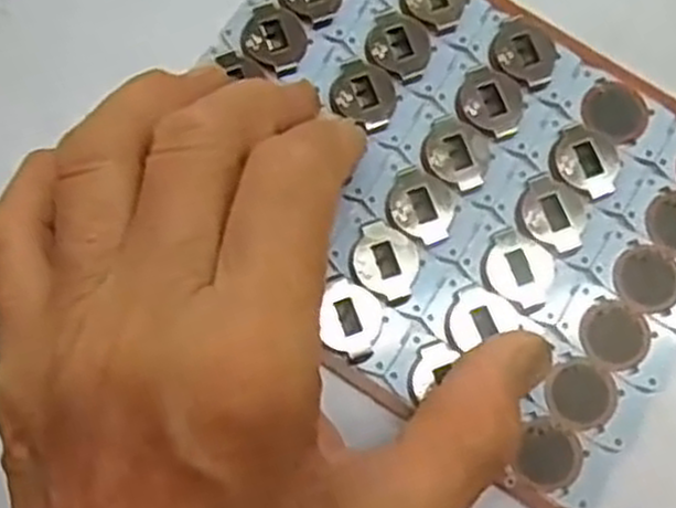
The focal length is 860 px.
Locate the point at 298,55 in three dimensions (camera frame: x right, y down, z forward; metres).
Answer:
(-0.011, -0.055, 0.238)

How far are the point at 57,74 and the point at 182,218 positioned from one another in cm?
8.3

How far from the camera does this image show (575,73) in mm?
245

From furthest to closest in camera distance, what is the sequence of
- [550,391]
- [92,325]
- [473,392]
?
1. [550,391]
2. [473,392]
3. [92,325]

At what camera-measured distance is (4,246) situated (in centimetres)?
19.6

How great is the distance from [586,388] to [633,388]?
0.012 meters

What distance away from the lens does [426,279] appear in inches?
9.01

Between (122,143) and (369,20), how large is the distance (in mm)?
90

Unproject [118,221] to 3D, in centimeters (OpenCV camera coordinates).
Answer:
(-4.7, -0.7, 18.2)

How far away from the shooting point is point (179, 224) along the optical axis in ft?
0.584

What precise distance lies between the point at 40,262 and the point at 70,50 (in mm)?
73

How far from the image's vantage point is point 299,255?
17.4 centimetres

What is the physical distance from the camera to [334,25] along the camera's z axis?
9.56 inches

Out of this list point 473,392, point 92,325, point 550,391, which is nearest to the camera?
point 92,325

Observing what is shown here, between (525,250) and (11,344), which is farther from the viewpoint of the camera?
(525,250)

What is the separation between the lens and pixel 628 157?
0.241m

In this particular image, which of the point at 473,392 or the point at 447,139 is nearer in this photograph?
the point at 473,392

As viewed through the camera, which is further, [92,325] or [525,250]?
[525,250]

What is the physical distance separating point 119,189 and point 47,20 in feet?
0.274

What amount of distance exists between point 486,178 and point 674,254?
2.11 inches

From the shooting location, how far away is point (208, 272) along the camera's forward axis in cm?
17.3

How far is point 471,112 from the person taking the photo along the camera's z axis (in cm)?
23.7

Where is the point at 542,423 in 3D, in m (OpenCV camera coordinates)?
(0.052, 0.043, 0.223)
